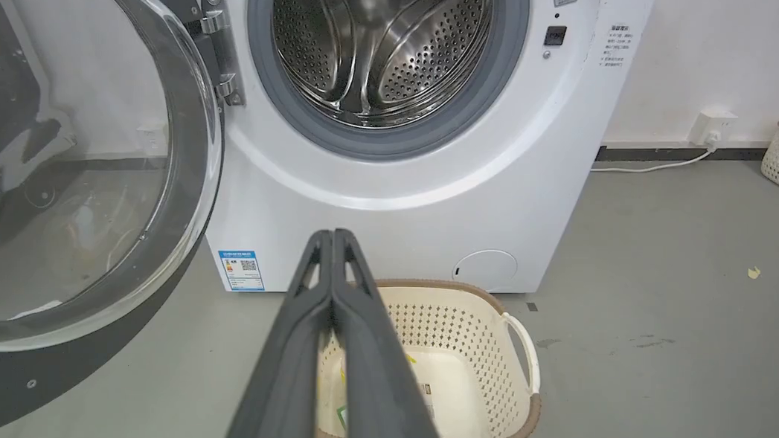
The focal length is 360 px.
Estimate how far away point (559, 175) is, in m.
0.521
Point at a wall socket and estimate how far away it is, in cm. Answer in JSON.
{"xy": [717, 119], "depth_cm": 95.5}
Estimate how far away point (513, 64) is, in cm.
45.2
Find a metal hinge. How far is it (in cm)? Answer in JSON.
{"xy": [214, 22], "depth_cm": 42.5}
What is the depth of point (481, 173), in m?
0.537
